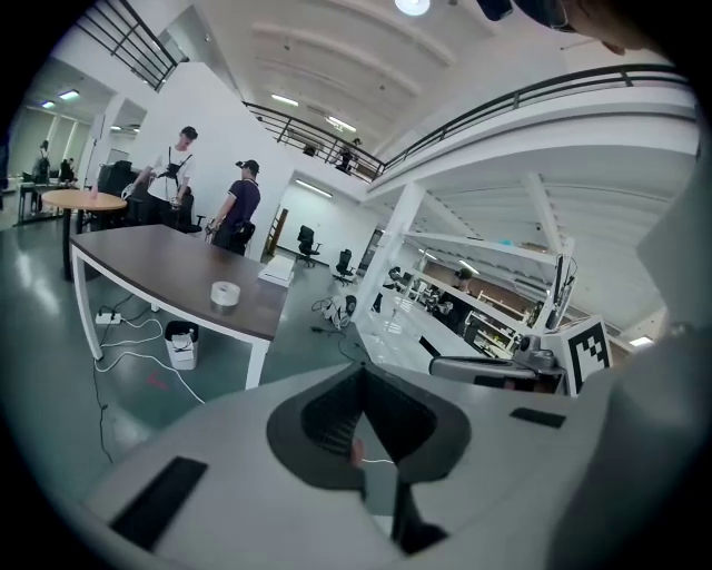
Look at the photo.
Q: Report the depth difference of the surface at (376, 172) with respect to the surface at (478, 228). I need it in meters.
A: 1.16 m
Q: Report the depth difference of the surface at (372, 168) with respect to the surface at (244, 213). I need it in meters.
A: 3.20 m
Q: Report the depth difference of the surface at (297, 258) with respect to the surface at (327, 361). I need it in meters.
A: 3.83 m
Q: How far does the camera sit from the surface at (396, 236) (meters)?
A: 2.49 m
Q: Please give distance of the surface at (396, 236) from the surface at (376, 172). I need it in meters.
A: 3.37 m
Q: What is the distance between the surface at (244, 213) and the surface at (327, 361), measured point to point (meters)?
A: 1.86 m
Q: In the actual world, the surface at (478, 228) is how far from the surface at (372, 168) (meters)?
A: 3.65 m
